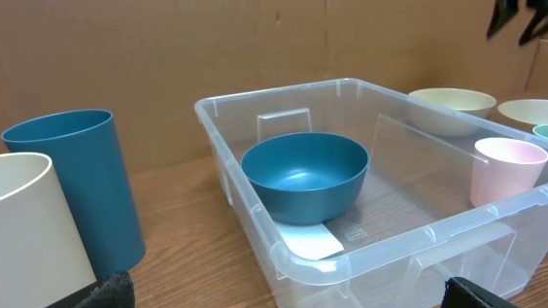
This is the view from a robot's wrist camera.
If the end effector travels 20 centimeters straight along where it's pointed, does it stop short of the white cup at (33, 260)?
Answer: no
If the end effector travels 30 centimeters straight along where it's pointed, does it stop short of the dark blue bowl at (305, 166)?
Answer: yes
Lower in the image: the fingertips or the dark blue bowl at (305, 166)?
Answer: the fingertips
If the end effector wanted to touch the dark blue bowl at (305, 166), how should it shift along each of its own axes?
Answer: right by 2.2 centimeters, down by 13.0 centimeters, forward by 37.4 centimeters
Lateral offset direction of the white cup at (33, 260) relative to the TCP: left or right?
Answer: left
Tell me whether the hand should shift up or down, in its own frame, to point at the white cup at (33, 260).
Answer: down
